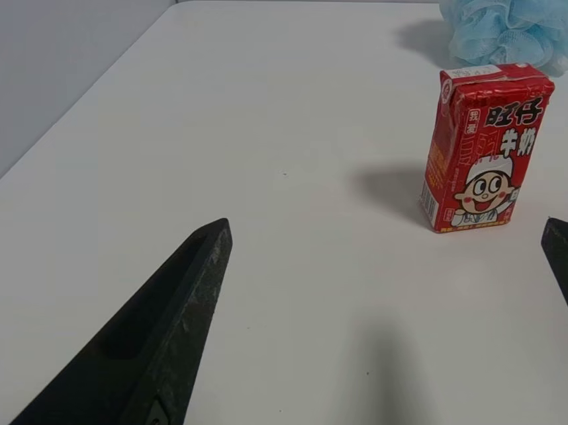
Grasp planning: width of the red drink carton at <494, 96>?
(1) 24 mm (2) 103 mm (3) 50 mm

(3) 50 mm

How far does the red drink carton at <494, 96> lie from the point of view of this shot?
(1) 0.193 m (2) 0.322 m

(1) 0.193 m

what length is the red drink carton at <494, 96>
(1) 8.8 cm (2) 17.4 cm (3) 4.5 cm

(1) 8.8 cm

